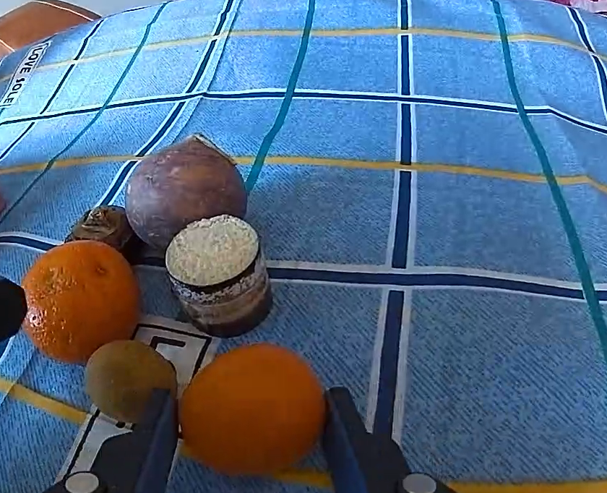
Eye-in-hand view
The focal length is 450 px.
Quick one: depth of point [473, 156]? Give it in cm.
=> 22.2 cm
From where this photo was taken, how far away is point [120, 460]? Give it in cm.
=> 7.7 cm
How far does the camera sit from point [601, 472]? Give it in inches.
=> 3.7 in
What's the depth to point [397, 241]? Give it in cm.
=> 18.0 cm
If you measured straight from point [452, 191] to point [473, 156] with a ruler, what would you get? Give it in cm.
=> 3.7 cm
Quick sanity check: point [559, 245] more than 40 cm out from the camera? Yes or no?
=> no
